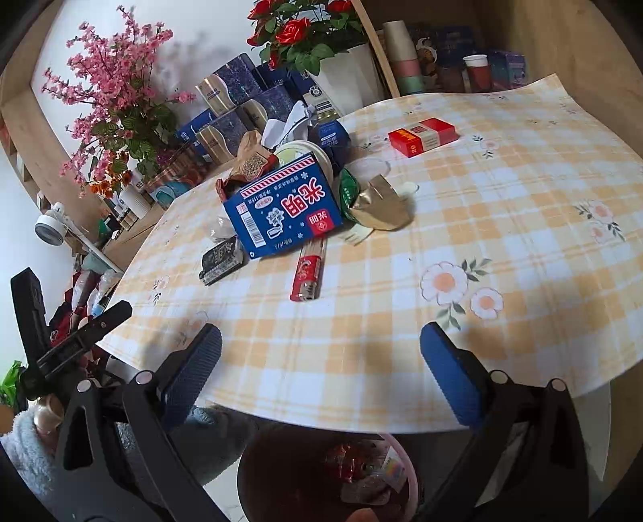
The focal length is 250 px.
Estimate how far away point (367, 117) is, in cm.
47.3
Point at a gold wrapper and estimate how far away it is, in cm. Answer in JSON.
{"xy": [380, 206], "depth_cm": 22.2}
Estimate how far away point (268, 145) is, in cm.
31.4
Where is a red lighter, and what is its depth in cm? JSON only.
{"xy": [308, 274], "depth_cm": 23.1}
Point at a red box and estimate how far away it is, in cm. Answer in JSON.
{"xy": [421, 134], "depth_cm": 29.4}
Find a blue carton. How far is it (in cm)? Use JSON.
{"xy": [283, 210], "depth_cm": 24.8}
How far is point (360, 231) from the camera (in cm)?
25.2
